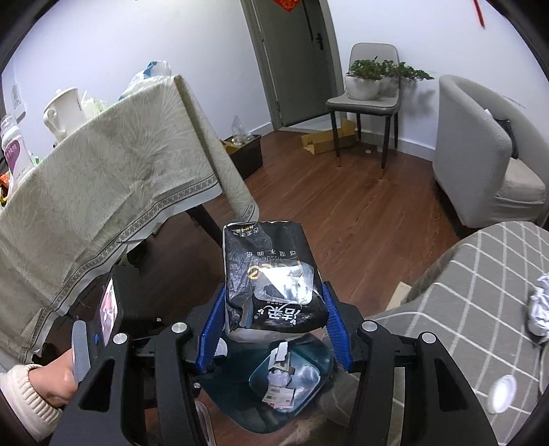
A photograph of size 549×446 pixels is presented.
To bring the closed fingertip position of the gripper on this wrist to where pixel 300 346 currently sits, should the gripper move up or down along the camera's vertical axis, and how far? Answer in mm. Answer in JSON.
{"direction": "down", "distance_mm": 296}

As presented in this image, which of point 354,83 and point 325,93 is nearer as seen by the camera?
point 354,83

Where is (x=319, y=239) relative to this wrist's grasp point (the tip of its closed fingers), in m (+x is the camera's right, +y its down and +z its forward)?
(0.191, 0.001, 0.756)

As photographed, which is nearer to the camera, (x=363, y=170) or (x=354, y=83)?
(x=354, y=83)

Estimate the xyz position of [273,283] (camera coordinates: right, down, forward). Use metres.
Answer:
(0.000, 0.027, 0.106)

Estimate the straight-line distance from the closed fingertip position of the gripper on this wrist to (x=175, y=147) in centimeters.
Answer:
36.7

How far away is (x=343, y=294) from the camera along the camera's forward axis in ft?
2.231

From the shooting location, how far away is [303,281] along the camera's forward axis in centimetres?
10.7

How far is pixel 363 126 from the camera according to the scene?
54.97 inches

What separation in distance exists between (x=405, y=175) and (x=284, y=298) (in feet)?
4.341

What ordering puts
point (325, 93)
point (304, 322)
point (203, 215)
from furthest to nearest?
point (325, 93) > point (203, 215) > point (304, 322)

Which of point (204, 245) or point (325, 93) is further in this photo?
point (325, 93)

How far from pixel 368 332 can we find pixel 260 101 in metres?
2.246

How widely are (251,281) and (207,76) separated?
188.0 cm

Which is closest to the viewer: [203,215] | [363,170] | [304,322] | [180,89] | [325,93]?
[304,322]

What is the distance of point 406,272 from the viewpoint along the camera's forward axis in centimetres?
67.2

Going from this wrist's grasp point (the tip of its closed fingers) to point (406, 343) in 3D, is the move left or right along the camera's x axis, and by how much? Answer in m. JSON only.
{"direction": "right", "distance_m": 0.054}

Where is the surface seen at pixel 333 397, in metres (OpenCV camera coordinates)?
(0.069, 0.194, 0.182)

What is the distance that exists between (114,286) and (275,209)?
989 millimetres

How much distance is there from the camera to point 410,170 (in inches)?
43.85

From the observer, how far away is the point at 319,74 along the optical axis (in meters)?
1.922

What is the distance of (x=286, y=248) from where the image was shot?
4.87 inches

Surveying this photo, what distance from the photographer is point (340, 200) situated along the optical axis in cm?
104.1

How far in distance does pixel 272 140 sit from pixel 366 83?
1.156 meters

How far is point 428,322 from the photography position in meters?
0.113

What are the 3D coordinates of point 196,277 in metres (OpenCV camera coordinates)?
(-0.344, 0.203, 0.876)

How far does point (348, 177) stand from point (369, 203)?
272 millimetres
